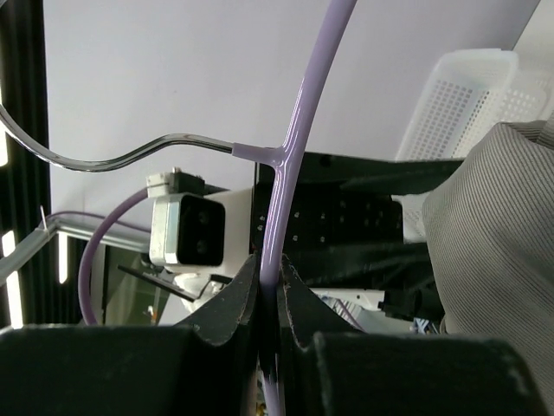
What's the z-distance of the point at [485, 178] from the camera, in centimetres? 13.9 centimetres
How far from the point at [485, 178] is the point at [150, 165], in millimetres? 831 millimetres
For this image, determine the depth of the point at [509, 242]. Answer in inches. 5.1 inches
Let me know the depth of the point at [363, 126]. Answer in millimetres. 814 millimetres
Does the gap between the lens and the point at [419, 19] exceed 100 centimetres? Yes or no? no
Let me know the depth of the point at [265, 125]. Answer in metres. 0.804 metres
